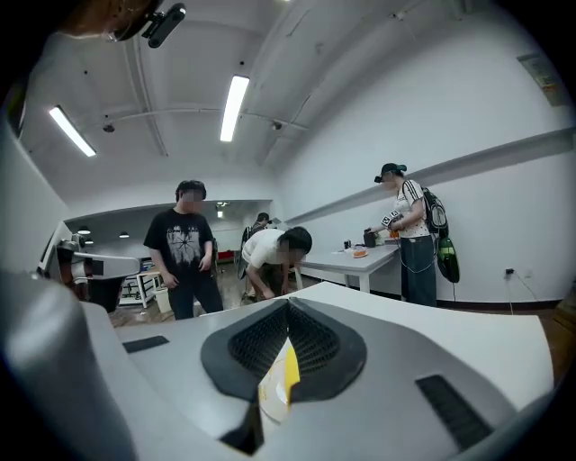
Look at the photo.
**Question:** Which one is less deep in the scene, the point at x=335, y=289 or the point at x=250, y=139?
**Answer:** point at x=335, y=289

**Question:** is the point at x=175, y=160 behind the point at x=192, y=218 depth-wise
Reply YES or NO.
**Answer:** YES.

**Question:** How far from the camera would you say the point at x=172, y=249 is? Report lengths in feet. Round it.
**Answer:** 3

